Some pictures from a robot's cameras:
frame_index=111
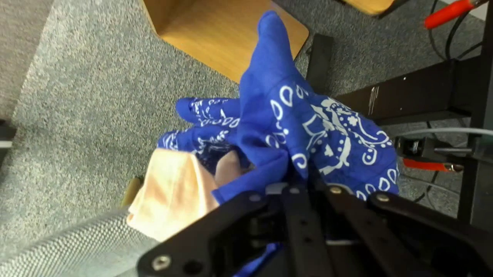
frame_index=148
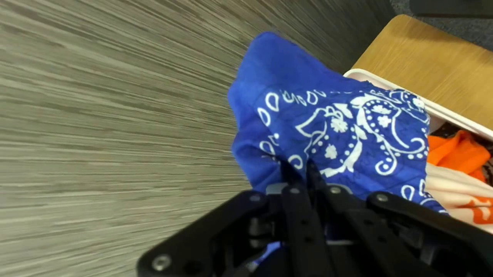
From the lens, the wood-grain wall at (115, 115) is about forty-six centimetres away.
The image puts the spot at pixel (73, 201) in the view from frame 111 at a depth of ninety-six centimetres.
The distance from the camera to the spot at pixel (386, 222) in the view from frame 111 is eleven centimetres.
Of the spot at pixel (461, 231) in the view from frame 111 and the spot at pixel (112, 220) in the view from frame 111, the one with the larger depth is the spot at pixel (112, 220) in the view from frame 111.
